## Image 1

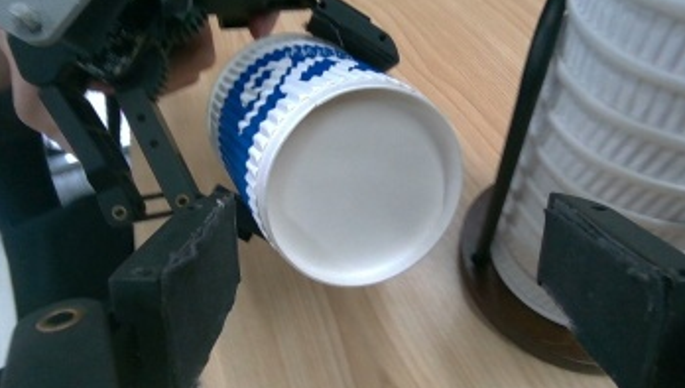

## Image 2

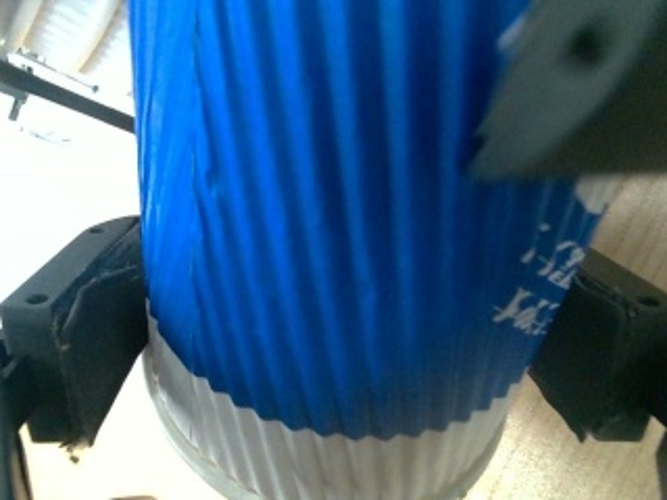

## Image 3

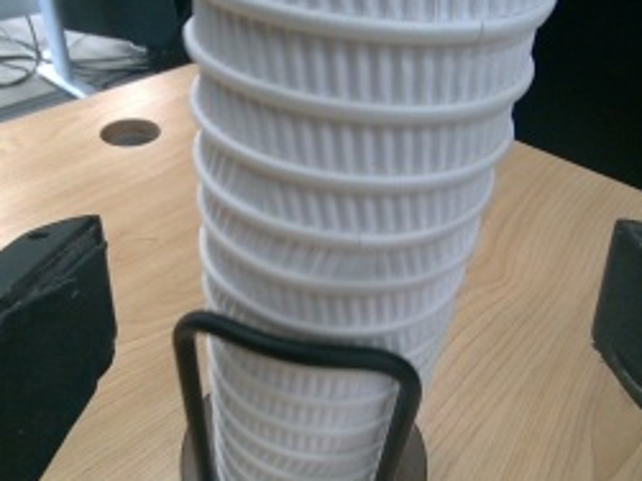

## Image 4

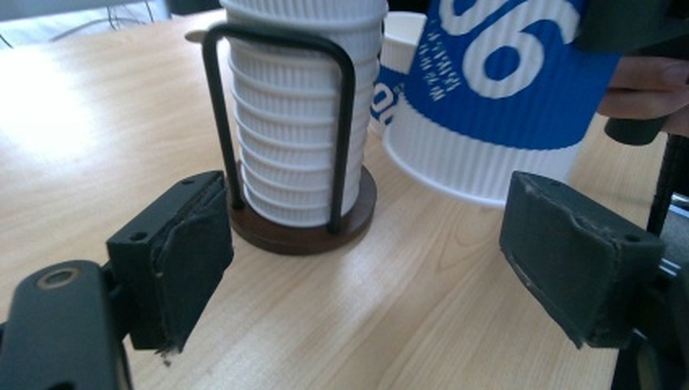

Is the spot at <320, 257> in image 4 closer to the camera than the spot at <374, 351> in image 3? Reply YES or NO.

NO

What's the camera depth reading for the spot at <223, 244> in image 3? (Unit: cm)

13.5 centimetres

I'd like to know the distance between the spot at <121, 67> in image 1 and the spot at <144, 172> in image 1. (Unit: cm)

14.4 centimetres

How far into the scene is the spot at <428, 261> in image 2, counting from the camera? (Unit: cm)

5.4 centimetres

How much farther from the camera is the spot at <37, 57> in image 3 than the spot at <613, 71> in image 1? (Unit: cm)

187.6 centimetres

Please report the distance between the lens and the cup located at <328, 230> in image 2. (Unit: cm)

5.2 centimetres

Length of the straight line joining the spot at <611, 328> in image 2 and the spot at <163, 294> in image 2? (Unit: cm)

7.1 centimetres

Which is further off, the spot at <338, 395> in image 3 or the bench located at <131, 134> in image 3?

The bench located at <131, 134> in image 3

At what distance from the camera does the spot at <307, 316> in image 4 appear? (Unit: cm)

19.1 centimetres

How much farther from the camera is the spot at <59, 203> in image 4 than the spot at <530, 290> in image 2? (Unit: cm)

16.9 centimetres

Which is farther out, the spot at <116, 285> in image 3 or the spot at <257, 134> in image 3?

The spot at <116, 285> in image 3

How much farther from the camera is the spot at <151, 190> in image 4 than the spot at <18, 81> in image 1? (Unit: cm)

9.4 centimetres

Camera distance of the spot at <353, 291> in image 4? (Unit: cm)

20.5 centimetres

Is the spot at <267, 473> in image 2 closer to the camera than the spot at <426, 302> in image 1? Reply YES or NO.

YES

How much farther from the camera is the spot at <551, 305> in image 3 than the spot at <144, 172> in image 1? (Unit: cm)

6.3 centimetres

